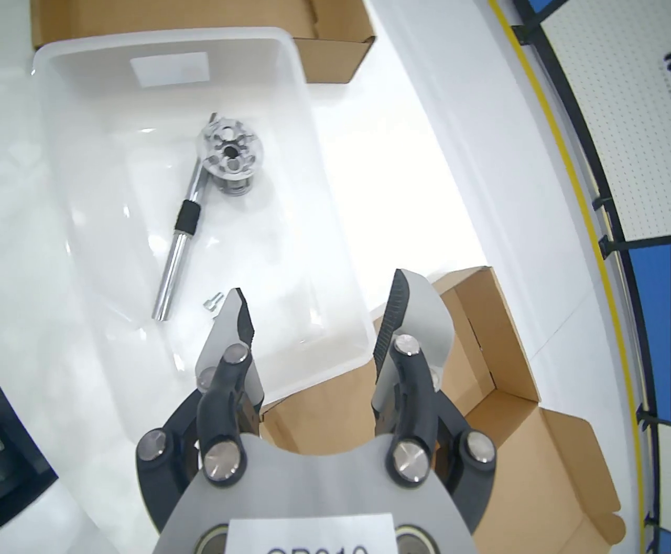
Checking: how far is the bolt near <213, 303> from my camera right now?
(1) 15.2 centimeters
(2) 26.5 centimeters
2
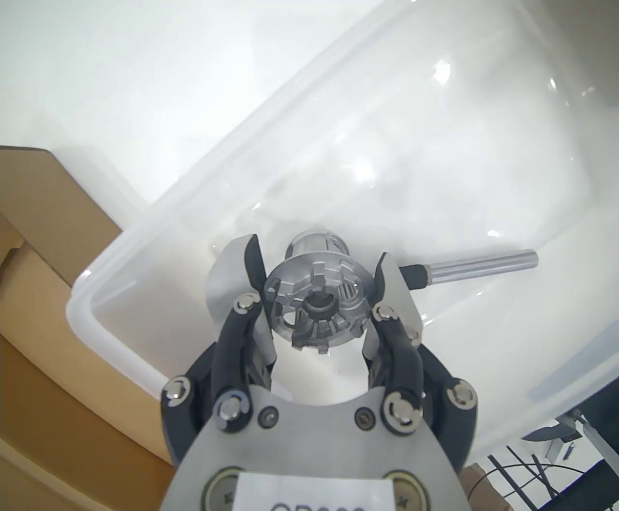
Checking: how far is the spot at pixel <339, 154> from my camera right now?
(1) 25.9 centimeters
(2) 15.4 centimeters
2
